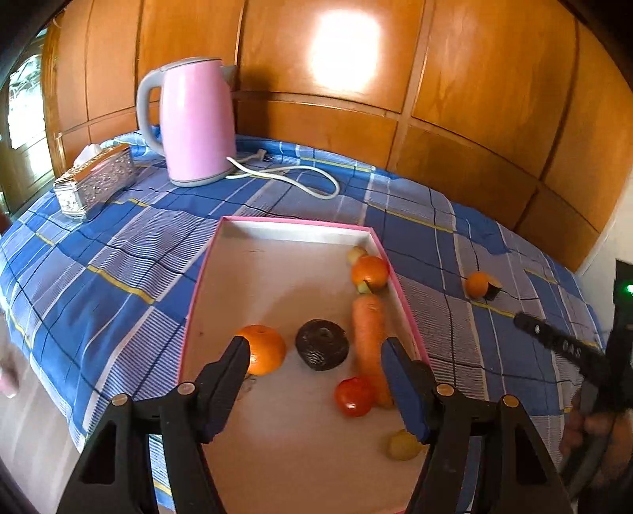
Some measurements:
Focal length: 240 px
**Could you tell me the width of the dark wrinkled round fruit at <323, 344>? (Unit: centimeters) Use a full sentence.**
The width across the dark wrinkled round fruit at <323, 344> works out to 4.0 cm.

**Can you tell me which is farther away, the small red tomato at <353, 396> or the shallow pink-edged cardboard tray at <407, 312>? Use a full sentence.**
Depth comparison of the small red tomato at <353, 396> and the shallow pink-edged cardboard tray at <407, 312>: the farther is the shallow pink-edged cardboard tray.

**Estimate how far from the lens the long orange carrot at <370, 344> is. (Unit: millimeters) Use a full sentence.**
Relative to the camera, the long orange carrot at <370, 344> sits at a depth of 186 mm.

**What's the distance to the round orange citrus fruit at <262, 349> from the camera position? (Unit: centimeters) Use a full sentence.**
From where the picture was taken, the round orange citrus fruit at <262, 349> is about 15.9 cm away.

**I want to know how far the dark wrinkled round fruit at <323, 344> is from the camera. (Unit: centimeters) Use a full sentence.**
The distance between the lens and the dark wrinkled round fruit at <323, 344> is 18.1 cm.

